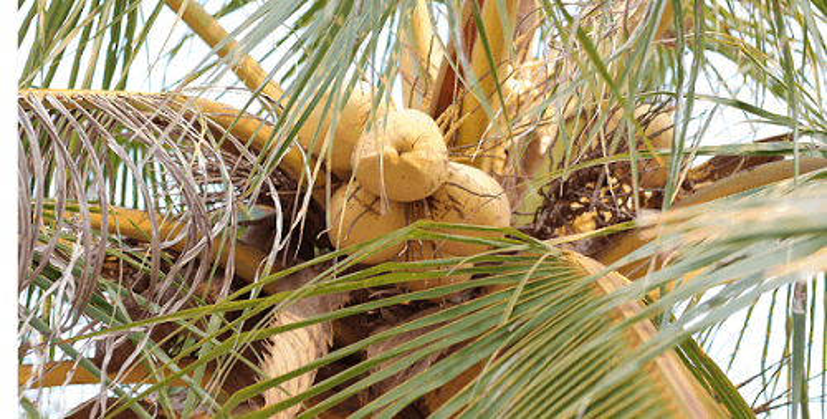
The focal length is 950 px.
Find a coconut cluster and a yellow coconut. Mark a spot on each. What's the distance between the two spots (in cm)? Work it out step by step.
Coconut cluster: at (409, 191), depth ≈ 183.5 cm
Yellow coconut: at (402, 158), depth ≈ 179.2 cm
Offset across the image ≈ 6.3 cm
Depth offset = 183.5 - 179.2 = 4.3 cm
Distance = √(offset across the image² + depth offset²) = √(6.3² + 4.3²) = 7.6 cm
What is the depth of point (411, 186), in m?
1.822
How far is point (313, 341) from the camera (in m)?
1.892
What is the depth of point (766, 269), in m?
1.068
